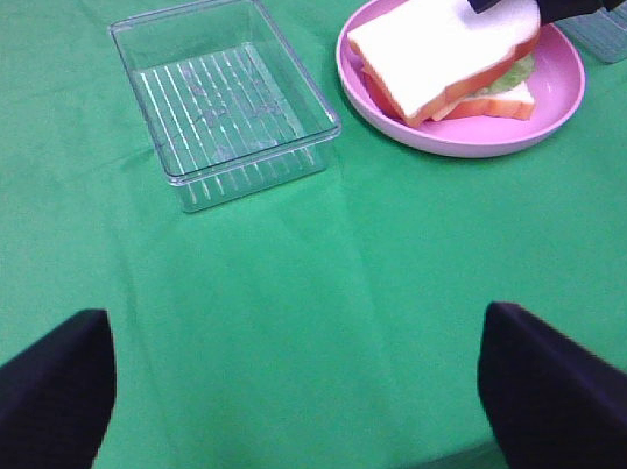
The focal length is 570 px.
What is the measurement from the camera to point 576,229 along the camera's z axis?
0.436m

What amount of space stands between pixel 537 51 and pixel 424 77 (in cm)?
14.4

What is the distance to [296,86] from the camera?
465mm

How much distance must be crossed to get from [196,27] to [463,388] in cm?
37.1

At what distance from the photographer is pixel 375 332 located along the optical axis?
1.256 feet

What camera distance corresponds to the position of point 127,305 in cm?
38.6

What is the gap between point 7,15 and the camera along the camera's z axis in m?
0.550

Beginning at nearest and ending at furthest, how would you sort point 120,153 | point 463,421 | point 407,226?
point 463,421 < point 407,226 < point 120,153

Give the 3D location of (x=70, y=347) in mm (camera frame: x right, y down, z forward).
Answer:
(-41, 19, 99)

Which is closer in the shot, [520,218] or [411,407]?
[411,407]

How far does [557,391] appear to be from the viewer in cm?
9.4

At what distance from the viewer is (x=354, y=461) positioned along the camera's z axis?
340 millimetres

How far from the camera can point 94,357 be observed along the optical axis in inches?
4.28

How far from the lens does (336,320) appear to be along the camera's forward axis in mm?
386

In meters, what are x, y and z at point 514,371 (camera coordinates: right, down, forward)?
(0.036, 0.025, 0.108)

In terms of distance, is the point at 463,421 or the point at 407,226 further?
the point at 407,226

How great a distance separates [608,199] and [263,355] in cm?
29.0

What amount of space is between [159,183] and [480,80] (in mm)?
268

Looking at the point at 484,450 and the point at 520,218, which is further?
the point at 520,218

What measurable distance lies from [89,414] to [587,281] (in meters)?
0.382

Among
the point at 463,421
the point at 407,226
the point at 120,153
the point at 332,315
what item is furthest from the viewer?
the point at 120,153

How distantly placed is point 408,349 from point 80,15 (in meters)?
0.449

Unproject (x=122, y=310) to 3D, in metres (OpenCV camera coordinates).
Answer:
(-0.127, 0.050, 0.383)
